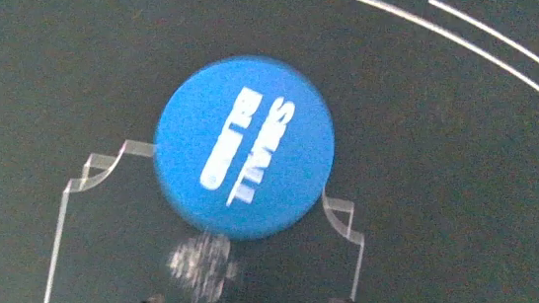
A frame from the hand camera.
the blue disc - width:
4.8 cm
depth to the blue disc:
10.5 cm
